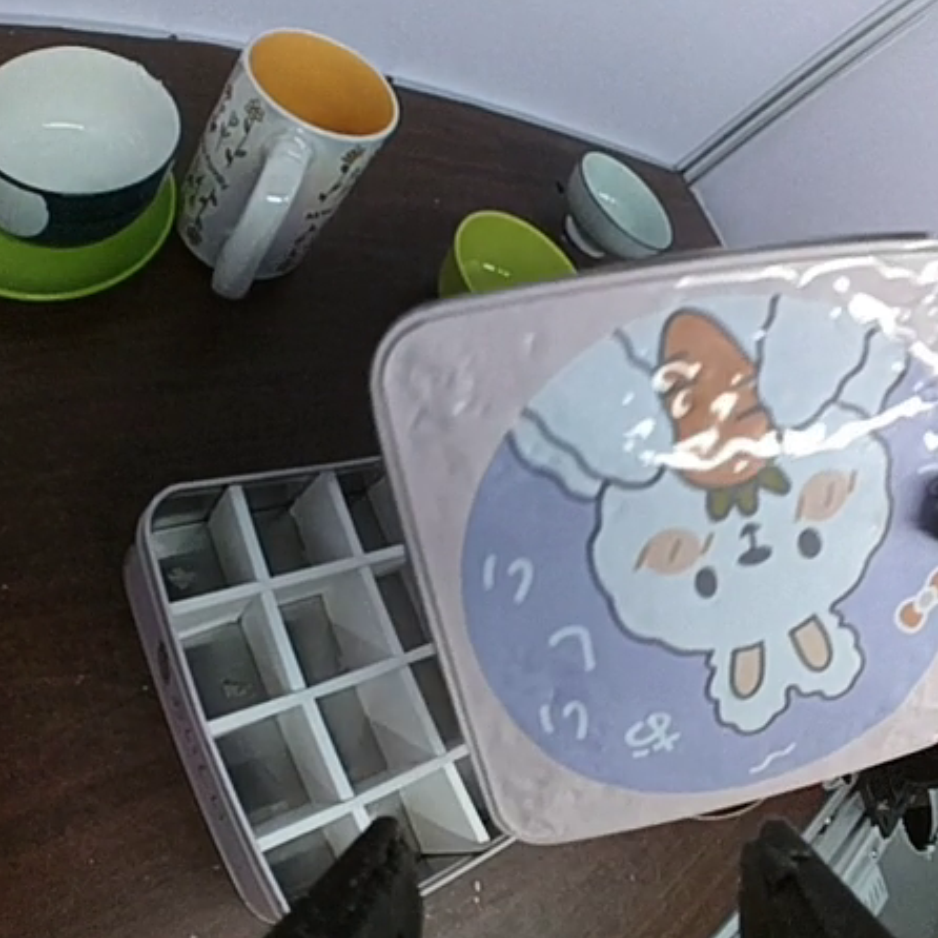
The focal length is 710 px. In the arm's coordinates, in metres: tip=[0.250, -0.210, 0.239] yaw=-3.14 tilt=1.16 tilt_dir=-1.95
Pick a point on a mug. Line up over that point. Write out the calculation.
Mug: pixel (299, 135)
Going straight down, the gripper lands at: (245, 856)
Gap right in the picture: about -0.077 m (measured in the arm's xy plane; from this camera angle, the point appears right of the landing spot)
Gap up in the picture: about 0.278 m
Picture right, in the arm's axes = (cos(yaw), sin(yaw)) = (cos(-3.14), sin(-3.14)) = (-1.000, -0.002)
Picture up, in the arm's axes = (-sin(yaw), cos(yaw)) = (0.002, -1.000)
Move = gap right * picture right + gap up * picture up = -0.077 * (-1.000, -0.002) + 0.278 * (0.002, -1.000) = (0.078, -0.278) m
New position = tip + move = (0.250, -0.210) + (0.078, -0.278) = (0.328, -0.488) m
Distance to move = sqrt(0.078^2 + (-0.278)^2) = 0.289 m
Lined up before the move (within 0.02 m)? 0.289 >= 0.02, so no
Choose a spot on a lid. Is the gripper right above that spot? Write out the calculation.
Lid: pixel (665, 472)
Going straight down, the gripper lands at: (245, 856)
Gap right in the picture: about 0.037 m
Gap up in the picture: about 0.091 m
Picture right, in the arm's axes = (cos(yaw), sin(yaw)) = (cos(-3.14), sin(-3.14)) = (-1.000, -0.002)
Picture up, in the arm's axes = (-sin(yaw), cos(yaw)) = (0.002, -1.000)
Move = gap right * picture right + gap up * picture up = 0.037 * (-1.000, -0.002) + 0.091 * (0.002, -1.000) = (-0.037, -0.091) m
New position = tip + move = (0.250, -0.210) + (-0.037, -0.091) = (0.213, -0.301) m
Distance to move = sqrt((-0.037)^2 + (-0.091)^2) = 0.098 m
Lined up (within 0.02 m)? 0.098 >= 0.02, so no
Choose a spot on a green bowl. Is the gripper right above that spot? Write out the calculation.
Green bowl: pixel (497, 255)
Going straight down, the gripper lands at: (245, 856)
Gap right in the picture: about 0.084 m
Gap up in the picture: about 0.398 m
Picture right, in the arm's axes = (cos(yaw), sin(yaw)) = (cos(-3.14), sin(-3.14)) = (-1.000, -0.002)
Picture up, in the arm's axes = (-sin(yaw), cos(yaw)) = (0.002, -1.000)
Move = gap right * picture right + gap up * picture up = 0.084 * (-1.000, -0.002) + 0.398 * (0.002, -1.000) = (-0.083, -0.398) m
New position = tip + move = (0.250, -0.210) + (-0.083, -0.398) = (0.167, -0.608) m
Distance to move = sqrt((-0.083)^2 + (-0.398)^2) = 0.407 m
Lined up (within 0.02 m)? 0.407 >= 0.02, so no
